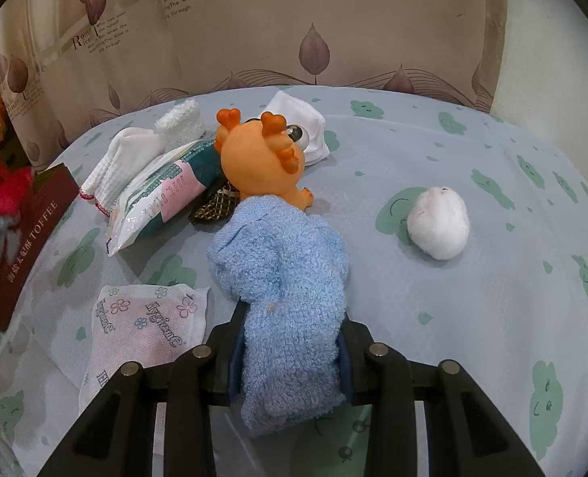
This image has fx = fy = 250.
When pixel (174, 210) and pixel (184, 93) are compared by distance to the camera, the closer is pixel (174, 210).
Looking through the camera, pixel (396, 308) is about 12.0 centimeters away.
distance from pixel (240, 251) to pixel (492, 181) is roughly 24.5 centimeters
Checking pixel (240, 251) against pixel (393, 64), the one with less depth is pixel (240, 251).
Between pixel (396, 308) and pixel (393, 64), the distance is 37.3 centimeters.
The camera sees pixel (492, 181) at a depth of 18.6 centimeters.
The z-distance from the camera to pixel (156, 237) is 16.9 centimeters.
